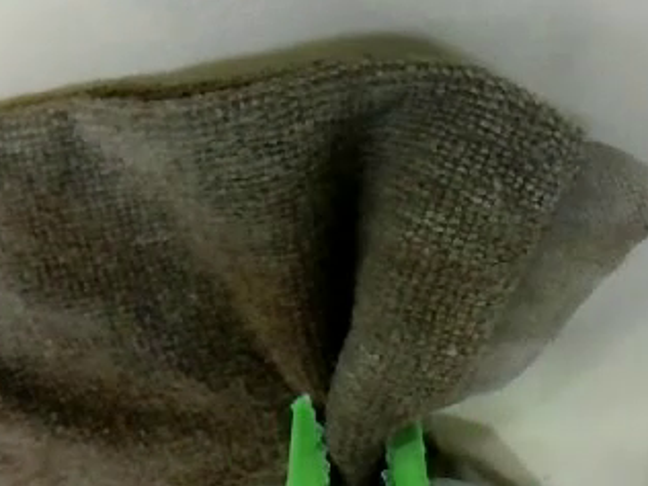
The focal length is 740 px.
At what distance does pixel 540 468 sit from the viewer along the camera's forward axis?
17.5 centimetres

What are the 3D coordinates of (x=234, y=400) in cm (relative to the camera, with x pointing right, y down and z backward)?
(-1.8, 3.1, -14.5)

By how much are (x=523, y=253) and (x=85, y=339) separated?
8.3 centimetres

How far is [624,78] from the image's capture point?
137 millimetres

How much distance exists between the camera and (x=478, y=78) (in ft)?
0.36

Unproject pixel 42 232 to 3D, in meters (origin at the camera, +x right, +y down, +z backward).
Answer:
(-0.052, -0.002, -0.131)

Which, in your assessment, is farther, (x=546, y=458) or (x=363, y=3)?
(x=546, y=458)

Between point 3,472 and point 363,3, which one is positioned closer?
point 363,3

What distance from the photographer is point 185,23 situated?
0.13 m

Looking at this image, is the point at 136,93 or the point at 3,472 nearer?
the point at 136,93

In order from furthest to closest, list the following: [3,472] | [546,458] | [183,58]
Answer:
[546,458], [3,472], [183,58]

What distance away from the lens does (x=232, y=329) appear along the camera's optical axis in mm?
138

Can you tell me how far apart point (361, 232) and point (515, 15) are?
0.05m

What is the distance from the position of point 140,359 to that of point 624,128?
0.11 metres

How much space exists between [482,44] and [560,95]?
1.9cm

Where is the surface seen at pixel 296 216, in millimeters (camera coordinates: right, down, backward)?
(-5, -4, -124)

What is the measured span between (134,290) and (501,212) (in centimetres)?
6.8

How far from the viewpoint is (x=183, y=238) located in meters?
0.13

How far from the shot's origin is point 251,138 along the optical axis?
0.12 metres

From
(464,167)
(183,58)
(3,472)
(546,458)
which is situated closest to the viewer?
(464,167)

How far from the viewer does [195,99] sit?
12.0 cm

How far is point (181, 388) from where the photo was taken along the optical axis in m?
0.14
